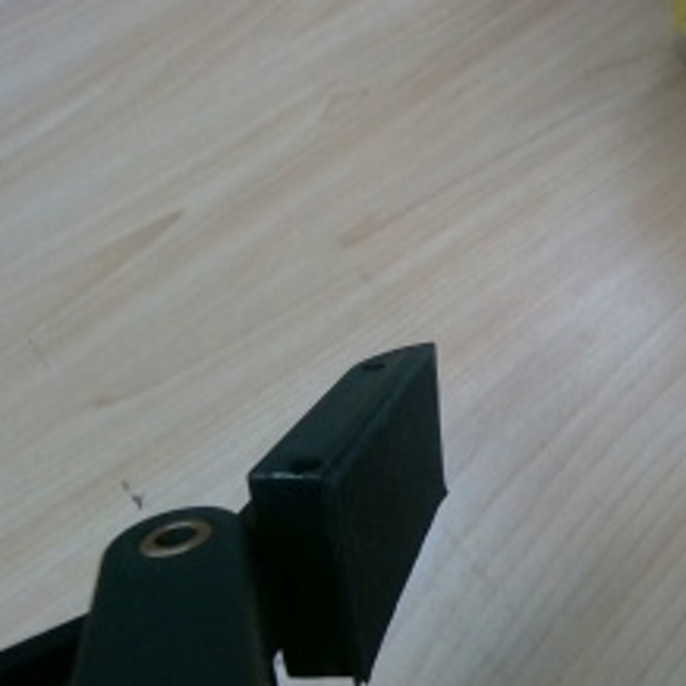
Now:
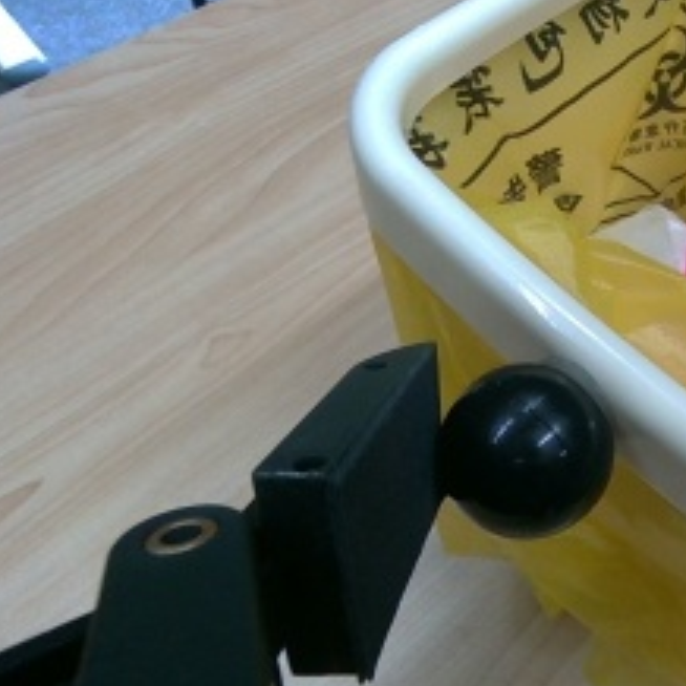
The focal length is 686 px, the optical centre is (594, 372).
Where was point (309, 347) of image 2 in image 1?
[425, 102]
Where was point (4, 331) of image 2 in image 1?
[141, 93]
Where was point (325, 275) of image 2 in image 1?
[437, 42]
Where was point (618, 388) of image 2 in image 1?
out of view
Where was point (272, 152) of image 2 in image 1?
out of view
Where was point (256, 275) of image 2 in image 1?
[370, 43]
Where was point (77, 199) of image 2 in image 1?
out of view
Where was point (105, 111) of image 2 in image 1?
out of view
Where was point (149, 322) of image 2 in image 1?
[272, 83]
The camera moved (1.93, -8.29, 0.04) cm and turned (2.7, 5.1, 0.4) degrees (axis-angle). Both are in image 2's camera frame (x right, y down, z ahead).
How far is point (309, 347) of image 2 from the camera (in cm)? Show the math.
Match in image 1: (425, 102)
Lens distortion: small
Corrected for the turn = (425, 102) rotated by (-2.7, -5.1, -0.4) degrees = (360, 134)
Disparity in y = 134 − 347 = -213 px
Pixels from centre = 134 − 372 = -238 px
Depth = (focal length × move down − pixels from centre × move ahead) ÷ disparity = (686 × (-8.29) − (-238) × 0.04) ÷ (-213) = (-5686.94 − (-9.52)) ÷ (-213) = -5677.42 ÷ (-213) = 26.7 cm
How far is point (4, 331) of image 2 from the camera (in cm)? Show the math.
Match in image 1: (141, 93)
Lens distortion: too large to triangulate
Estimated depth ≈ 26.0 cm
